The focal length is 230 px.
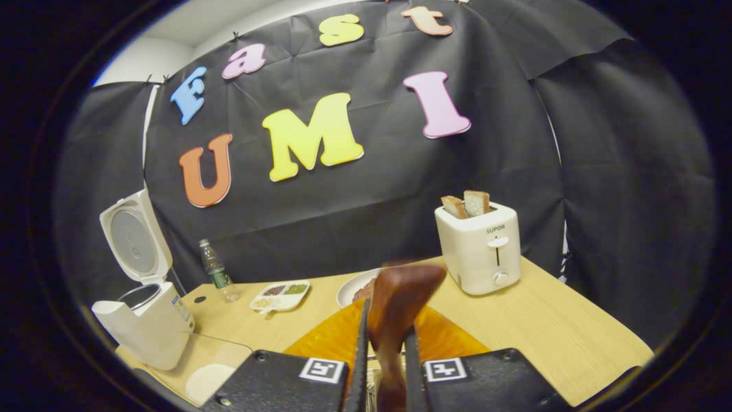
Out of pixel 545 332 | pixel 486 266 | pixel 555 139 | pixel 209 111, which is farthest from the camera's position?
pixel 209 111

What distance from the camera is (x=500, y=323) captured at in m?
0.26

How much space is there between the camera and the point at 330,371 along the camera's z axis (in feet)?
0.19

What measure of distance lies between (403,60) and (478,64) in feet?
0.98

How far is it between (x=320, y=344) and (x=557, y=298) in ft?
1.30

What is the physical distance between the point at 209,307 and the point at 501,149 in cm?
115.2

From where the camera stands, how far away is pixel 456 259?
15.31 inches

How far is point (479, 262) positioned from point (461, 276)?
5.8 centimetres

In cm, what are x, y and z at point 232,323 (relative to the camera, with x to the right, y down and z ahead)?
(-34.6, 32.5, 40.9)

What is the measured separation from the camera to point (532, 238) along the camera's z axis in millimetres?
679

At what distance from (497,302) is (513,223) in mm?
165

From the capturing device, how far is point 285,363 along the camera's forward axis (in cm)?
6.0

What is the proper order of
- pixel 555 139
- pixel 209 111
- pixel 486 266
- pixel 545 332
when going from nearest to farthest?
pixel 545 332 → pixel 486 266 → pixel 555 139 → pixel 209 111

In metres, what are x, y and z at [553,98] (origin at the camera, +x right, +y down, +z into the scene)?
(0.676, -0.467, 0.501)

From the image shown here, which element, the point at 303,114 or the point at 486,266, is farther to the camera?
the point at 303,114

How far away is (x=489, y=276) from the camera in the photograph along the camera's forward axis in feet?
1.10

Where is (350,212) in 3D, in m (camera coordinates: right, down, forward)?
(-0.052, 0.023, 0.741)

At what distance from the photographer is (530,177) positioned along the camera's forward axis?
2.116 ft

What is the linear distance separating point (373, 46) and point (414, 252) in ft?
3.08

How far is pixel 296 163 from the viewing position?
0.75 metres

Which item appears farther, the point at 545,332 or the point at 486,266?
the point at 486,266

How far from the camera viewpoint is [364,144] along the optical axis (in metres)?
0.72

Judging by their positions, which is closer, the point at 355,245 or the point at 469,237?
the point at 469,237
